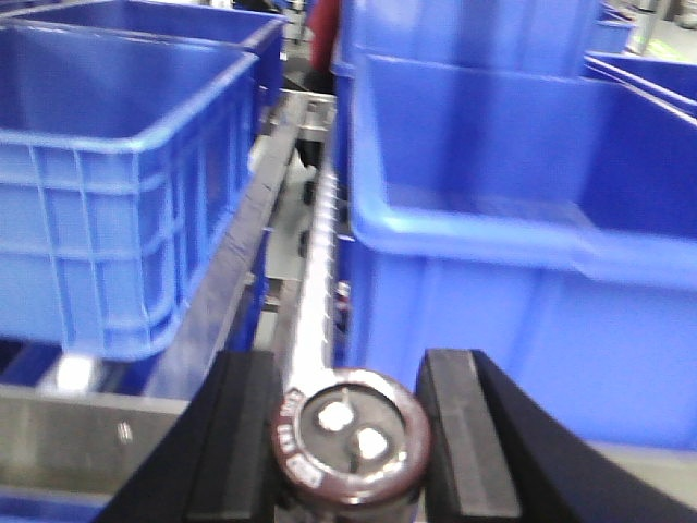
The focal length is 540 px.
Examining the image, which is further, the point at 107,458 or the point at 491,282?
the point at 107,458

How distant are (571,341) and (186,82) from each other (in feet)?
1.818

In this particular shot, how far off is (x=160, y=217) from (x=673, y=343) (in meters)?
0.332

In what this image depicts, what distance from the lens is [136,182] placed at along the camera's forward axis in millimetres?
332

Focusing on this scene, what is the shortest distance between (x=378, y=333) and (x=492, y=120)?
17.86 inches

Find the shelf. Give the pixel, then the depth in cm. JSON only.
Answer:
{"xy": [65, 435], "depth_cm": 34.6}

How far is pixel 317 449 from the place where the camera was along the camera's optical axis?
0.086 metres

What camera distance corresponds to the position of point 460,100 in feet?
2.240

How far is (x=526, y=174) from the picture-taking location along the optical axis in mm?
718

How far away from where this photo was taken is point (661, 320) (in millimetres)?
314

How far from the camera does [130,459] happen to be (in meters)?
0.356

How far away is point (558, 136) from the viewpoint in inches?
27.30

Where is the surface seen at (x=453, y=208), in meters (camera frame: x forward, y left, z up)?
(0.696, -0.125, 0.043)

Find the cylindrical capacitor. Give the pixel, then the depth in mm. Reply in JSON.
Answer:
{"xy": [351, 447], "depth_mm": 86}

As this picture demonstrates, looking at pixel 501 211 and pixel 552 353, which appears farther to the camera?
pixel 501 211

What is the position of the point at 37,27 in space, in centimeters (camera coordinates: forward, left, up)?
(65.2, 37.6, 25.4)

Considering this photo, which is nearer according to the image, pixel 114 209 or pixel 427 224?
pixel 427 224

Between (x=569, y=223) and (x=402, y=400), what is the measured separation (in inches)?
25.71

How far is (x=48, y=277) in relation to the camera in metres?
0.362
